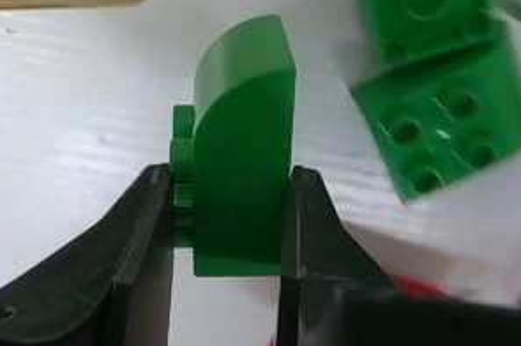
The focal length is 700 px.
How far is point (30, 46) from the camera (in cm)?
18.7
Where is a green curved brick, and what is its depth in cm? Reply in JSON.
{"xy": [453, 115], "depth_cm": 18.3}
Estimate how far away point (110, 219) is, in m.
0.11
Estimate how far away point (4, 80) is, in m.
0.19
